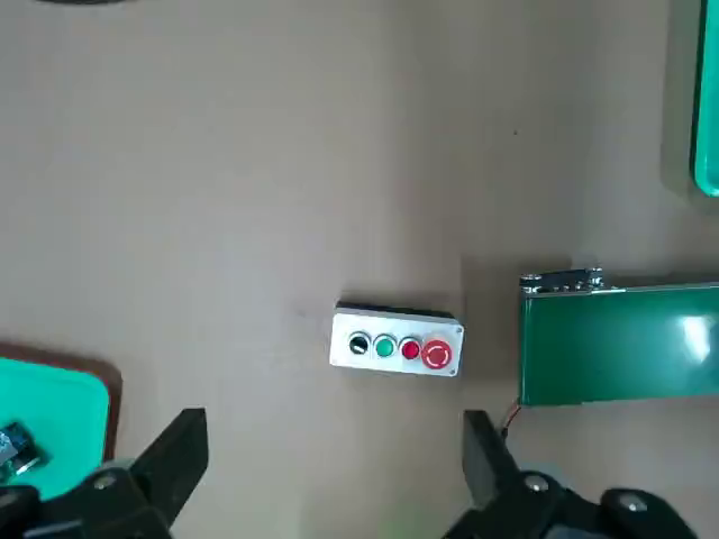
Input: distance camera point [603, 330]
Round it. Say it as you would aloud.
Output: fifty-eight centimetres
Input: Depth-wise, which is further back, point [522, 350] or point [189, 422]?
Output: point [522, 350]
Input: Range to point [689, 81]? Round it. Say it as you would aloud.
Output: fifty-eight centimetres
